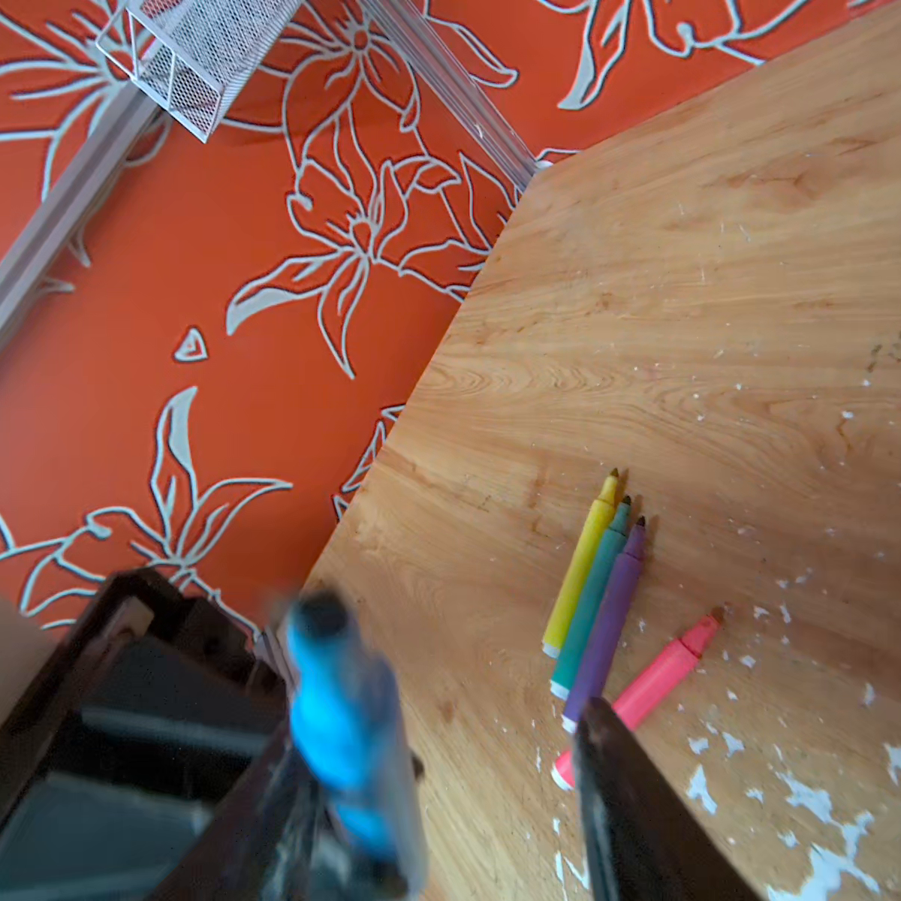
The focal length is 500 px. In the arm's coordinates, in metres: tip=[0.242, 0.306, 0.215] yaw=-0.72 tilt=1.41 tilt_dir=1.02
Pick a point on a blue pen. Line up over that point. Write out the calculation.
Blue pen: pixel (340, 718)
Where the gripper would land: (845, 886)
Gap right in the image ≈ 0.018 m (as if seen from straight overhead; perspective puts the point's pixel left of the landing spot)
Gap up in the image ≈ -0.013 m (as if seen from straight overhead; perspective puts the point's pixel above the landing spot)
Image right, in the arm's axes = (cos(yaw), sin(yaw)) = (cos(-0.72), sin(-0.72)) = (0.752, -0.659)
Image up, in the arm's axes = (-sin(yaw), cos(yaw)) = (0.659, 0.752)
Move = gap right × image right + gap up × image up = 0.018 × (0.752, -0.659) + (-0.013) × (0.659, 0.752) = (0.005, -0.022) m
Target = tip + move = (0.242, 0.306) + (0.005, -0.022) = (0.247, 0.284) m
Length of the move = √(0.005² + (-0.022)²) = 0.023 m
Already lined up (within 0.02 m)? 0.023 ≥ 0.02, so no
